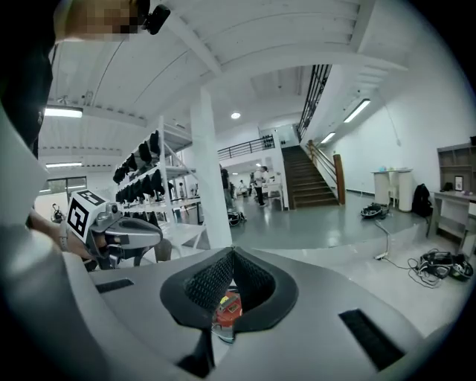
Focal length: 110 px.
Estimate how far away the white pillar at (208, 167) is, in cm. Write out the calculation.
True size ~ 29.9 cm
Opposite edges: (196, 169), (219, 166)
Apparent size = sqrt((219 - 196)**2 + (169 - 166)**2) = 23 px
Distance = focal length * true size / apparent size = 110 * 29.9 / 23 = 143.0 cm
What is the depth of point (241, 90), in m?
3.679
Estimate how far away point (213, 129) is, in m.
1.494
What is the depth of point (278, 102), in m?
4.891
